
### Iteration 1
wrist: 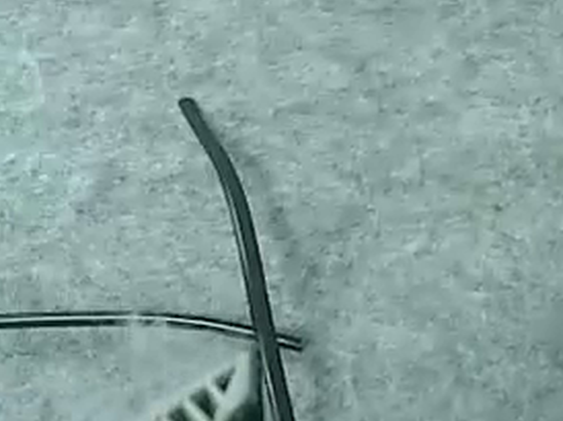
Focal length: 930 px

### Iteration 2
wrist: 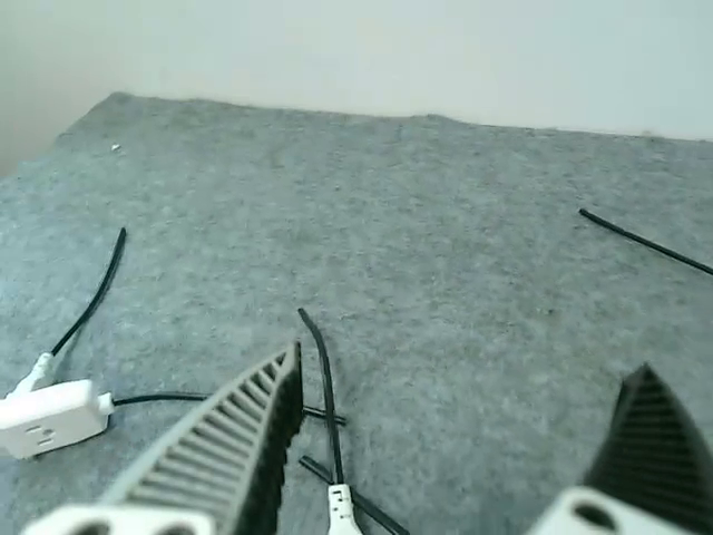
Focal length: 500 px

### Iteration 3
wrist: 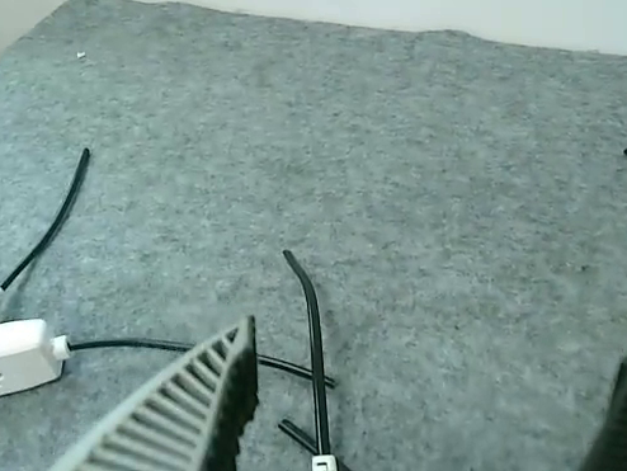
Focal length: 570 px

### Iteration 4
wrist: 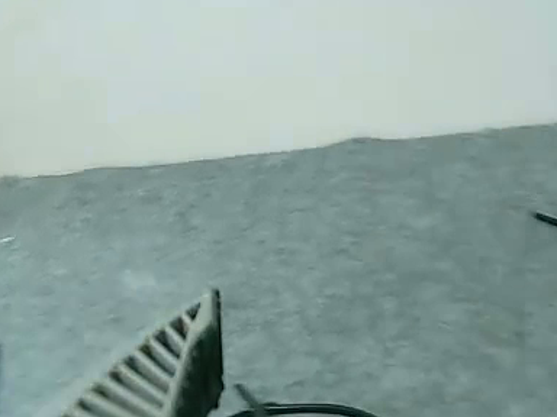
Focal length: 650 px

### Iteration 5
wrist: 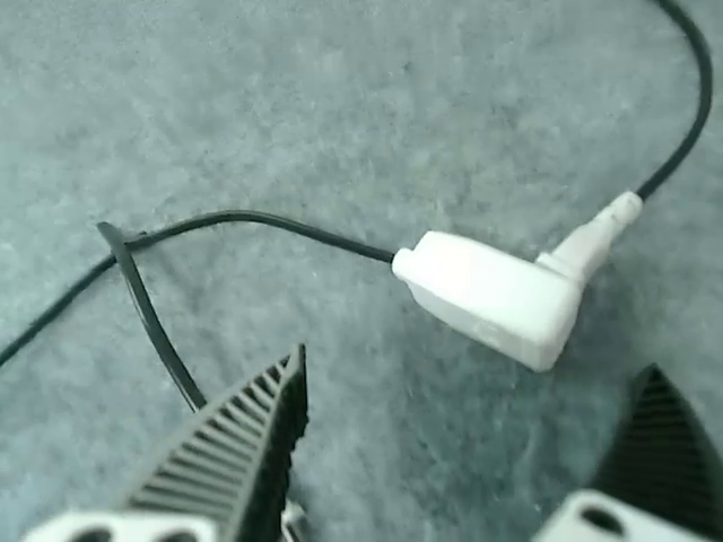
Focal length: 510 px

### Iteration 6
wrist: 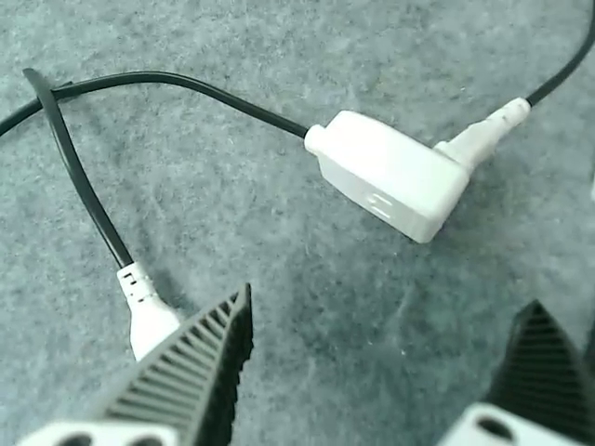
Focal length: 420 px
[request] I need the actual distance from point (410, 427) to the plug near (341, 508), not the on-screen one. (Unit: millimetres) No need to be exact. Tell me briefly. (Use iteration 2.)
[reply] Best guess: 55 mm.
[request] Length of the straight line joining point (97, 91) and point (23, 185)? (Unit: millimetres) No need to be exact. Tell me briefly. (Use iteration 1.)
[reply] I'd say 36 mm.
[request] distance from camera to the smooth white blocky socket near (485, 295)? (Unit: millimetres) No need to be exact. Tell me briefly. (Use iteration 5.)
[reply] The depth is 146 mm.
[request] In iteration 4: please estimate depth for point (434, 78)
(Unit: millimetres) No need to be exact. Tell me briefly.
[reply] The camera is 520 mm from point (434, 78).
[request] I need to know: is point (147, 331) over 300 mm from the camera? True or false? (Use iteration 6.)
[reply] False
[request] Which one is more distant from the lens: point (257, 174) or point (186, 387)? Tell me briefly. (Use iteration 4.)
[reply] I'd go with point (257, 174).
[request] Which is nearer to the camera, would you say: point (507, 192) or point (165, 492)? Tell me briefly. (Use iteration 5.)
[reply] Point (165, 492) is nearer.
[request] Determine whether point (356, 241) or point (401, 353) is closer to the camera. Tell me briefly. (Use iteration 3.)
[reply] It looks like point (401, 353) is nearer.
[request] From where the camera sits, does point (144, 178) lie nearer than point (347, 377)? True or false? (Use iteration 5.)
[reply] False
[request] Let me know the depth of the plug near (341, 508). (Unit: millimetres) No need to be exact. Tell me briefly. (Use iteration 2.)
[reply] I'd estimate 232 mm.
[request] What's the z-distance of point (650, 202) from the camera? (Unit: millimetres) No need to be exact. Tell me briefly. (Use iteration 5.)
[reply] 169 mm, roughly.
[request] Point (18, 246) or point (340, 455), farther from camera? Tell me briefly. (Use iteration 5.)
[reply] point (18, 246)
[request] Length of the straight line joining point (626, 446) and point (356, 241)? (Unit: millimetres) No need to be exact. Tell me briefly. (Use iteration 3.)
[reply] They're about 236 mm apart.
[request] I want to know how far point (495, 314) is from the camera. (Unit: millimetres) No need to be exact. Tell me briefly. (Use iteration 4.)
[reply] 372 mm.
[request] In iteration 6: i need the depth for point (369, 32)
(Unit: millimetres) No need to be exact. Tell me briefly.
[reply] It's 180 mm away.
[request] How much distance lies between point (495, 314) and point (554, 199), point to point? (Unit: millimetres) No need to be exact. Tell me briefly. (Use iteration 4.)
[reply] ~113 mm
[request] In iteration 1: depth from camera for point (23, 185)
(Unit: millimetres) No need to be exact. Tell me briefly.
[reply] Close to 282 mm.
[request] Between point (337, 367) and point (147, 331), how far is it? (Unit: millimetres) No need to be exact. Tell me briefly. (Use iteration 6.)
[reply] 68 mm or so.
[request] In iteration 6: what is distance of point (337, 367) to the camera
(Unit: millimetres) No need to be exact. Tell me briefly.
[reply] 144 mm or so.
